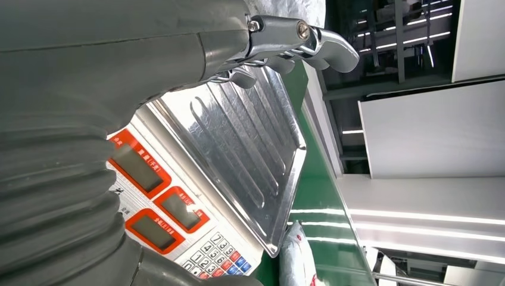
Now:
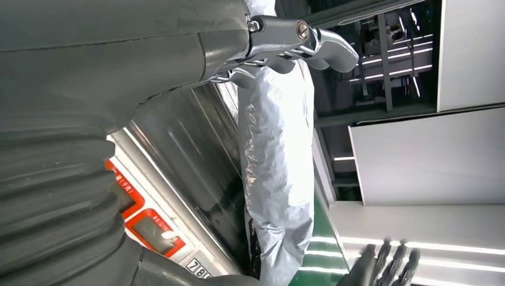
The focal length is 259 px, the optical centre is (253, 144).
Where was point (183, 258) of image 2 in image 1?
[206, 232]
